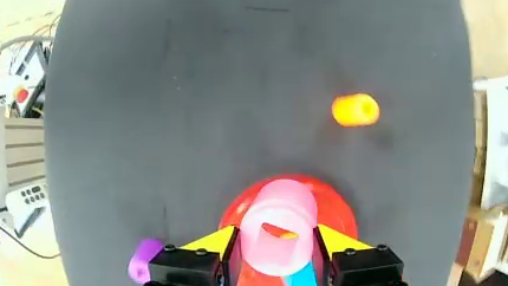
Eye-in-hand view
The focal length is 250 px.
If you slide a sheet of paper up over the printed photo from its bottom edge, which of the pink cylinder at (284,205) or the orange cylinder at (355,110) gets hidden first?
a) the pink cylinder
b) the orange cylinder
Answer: a
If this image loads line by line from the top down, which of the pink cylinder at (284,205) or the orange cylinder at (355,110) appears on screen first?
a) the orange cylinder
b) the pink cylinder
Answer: a
